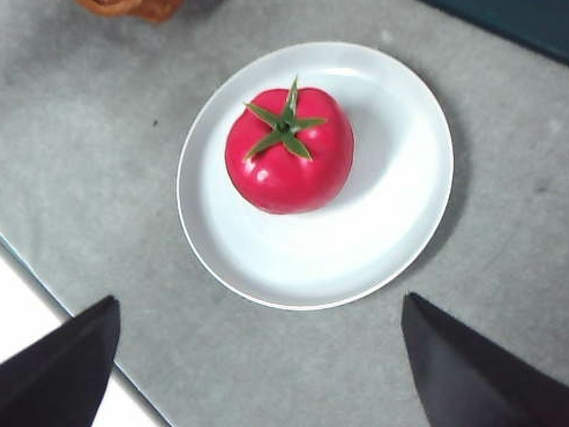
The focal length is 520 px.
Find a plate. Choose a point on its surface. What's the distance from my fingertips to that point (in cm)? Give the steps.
Where the fingertips would meet: at (264, 311), depth ≈ 12.3 cm
Plate: at (322, 257), depth ≈ 33.3 cm
Ahead = object depth − fingertip depth = 33.3 − 12.3 = 21.0 cm
Right of the fingertips ≈ 3.9 cm
Down from the fingertips ≈ 1.6 cm
Straight-line distance = √(ahead² + right² + down²) = √(21.0² + 3.9² + 1.6²) = 21.4 cm
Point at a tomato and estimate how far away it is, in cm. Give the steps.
Location: (291, 141)
Opposite edges: (261, 207), (320, 90)
Apparent size = √((320 − 261)² + (207 − 90)²) = 131 px
True size ≈ 7.7 cm
Depth = focal length × true size / apparent size = 520 × 7.7 / 131 = 30.6 cm
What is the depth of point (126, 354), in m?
0.363
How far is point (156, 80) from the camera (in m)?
0.428
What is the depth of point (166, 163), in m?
0.400
